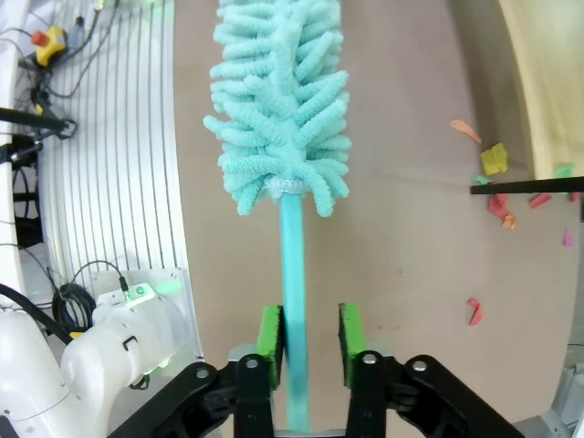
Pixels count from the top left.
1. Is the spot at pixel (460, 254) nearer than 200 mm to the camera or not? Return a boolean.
False
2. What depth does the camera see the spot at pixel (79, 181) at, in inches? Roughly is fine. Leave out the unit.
25
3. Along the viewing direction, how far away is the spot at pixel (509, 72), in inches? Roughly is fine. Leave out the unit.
14
